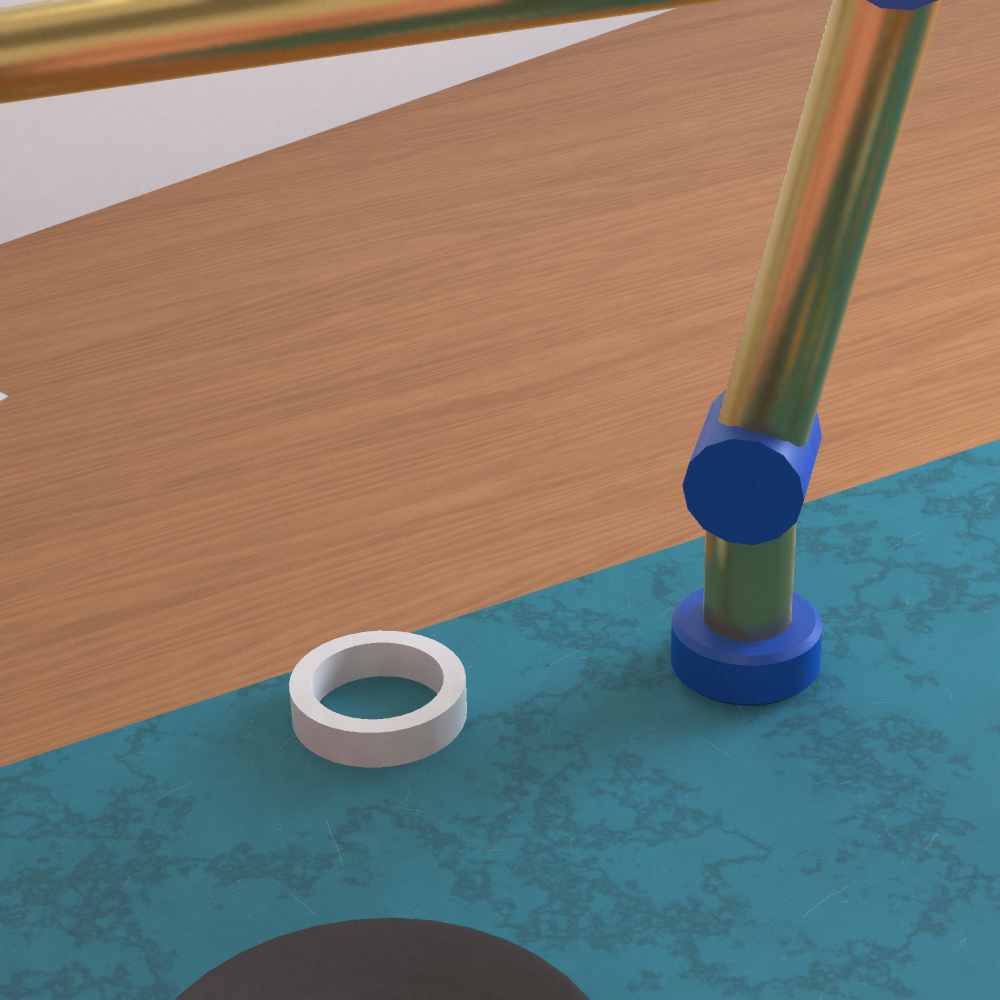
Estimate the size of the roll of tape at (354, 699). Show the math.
Actual size ≈ 9.9 cm
Edges: (291, 703), (465, 694)
Apparent size = √((465 − 291)² + (703 − 694)²) = 174 px
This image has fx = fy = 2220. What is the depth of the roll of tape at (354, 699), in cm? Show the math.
Distance = focal length × actual size ÷ apparent size = 2220 × 9.9 ÷ 174 = 126.3 cm
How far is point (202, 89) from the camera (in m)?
3.548
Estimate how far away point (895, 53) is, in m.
1.084
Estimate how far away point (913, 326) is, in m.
3.070
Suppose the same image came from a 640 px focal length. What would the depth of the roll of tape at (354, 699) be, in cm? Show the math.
Distance = focal length × actual size ÷ apparent size = 640 × 9.9 ÷ 174 = 36.4 cm
